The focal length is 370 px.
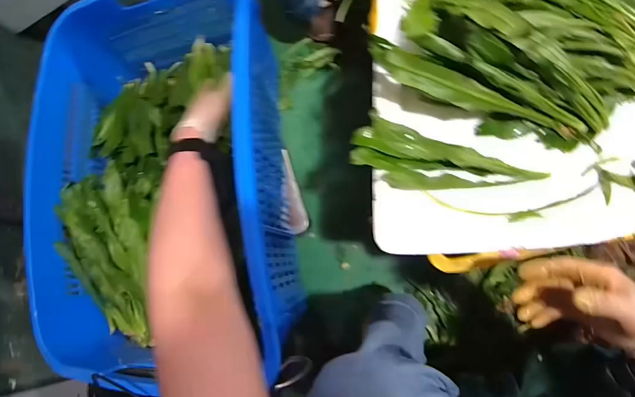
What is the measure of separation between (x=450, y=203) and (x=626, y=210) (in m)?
0.23

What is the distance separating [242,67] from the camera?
16.20 inches

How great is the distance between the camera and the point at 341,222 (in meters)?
0.75

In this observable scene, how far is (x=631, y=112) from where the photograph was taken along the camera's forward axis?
0.35 meters

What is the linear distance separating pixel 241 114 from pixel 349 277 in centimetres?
43.5

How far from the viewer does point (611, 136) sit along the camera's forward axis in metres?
0.36

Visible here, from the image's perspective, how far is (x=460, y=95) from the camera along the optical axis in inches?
13.57

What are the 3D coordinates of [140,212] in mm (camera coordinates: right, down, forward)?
(-266, 28, 512)

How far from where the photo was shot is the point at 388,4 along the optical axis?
410 millimetres

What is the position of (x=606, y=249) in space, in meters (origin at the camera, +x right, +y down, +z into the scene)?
(0.529, 0.118, 0.542)

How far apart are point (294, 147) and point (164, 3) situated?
1.314 ft

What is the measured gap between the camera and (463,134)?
0.40 m

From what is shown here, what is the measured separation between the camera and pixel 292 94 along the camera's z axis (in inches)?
31.87

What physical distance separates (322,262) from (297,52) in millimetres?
469

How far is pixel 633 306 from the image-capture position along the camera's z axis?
0.23m

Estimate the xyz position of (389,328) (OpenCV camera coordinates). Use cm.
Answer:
(7.6, 15.2, 40.9)
